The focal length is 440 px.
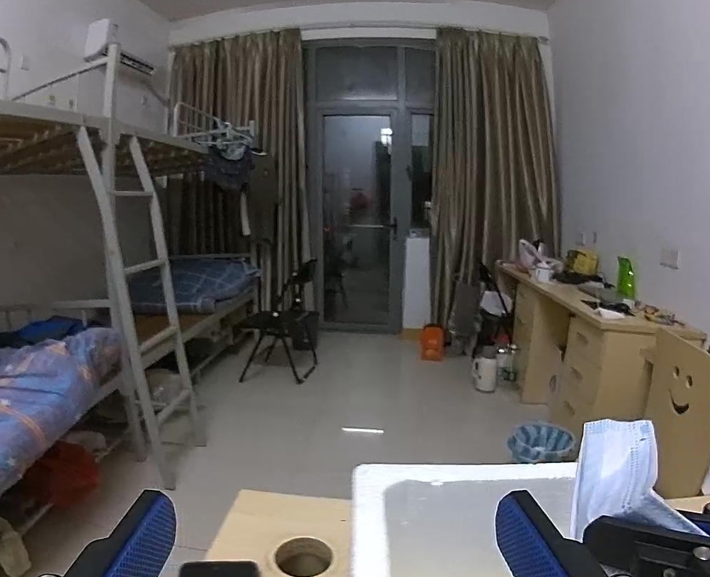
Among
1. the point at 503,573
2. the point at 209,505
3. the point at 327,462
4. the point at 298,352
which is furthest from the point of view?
the point at 298,352

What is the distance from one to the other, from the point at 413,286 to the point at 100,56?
311.4 centimetres

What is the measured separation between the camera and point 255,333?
11.161 feet

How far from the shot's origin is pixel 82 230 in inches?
100.91

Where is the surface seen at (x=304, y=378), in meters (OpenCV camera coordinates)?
(-0.331, 0.581, 2.777)

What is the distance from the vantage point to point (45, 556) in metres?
1.009

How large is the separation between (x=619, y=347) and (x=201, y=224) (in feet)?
10.882

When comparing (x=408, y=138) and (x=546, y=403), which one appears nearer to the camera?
(x=546, y=403)

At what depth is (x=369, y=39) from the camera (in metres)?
3.412

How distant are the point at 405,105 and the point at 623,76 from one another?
1.904 metres

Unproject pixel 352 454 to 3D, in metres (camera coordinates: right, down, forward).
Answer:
(-0.009, 0.752, 1.880)

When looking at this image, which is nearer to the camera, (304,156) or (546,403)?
(546,403)

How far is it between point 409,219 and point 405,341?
3.410ft

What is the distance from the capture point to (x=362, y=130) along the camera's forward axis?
11.923 ft

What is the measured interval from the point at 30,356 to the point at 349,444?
4.772ft

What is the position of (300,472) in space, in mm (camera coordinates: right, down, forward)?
(-230, 775, 1721)

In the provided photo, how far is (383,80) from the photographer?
354.2 centimetres

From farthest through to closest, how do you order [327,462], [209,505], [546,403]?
1. [546,403]
2. [327,462]
3. [209,505]

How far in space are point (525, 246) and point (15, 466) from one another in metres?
2.937

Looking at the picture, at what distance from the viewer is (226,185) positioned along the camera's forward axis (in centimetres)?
264.5

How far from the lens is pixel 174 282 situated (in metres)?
2.989

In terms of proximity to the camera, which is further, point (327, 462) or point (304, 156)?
point (304, 156)

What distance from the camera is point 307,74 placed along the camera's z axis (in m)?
3.521
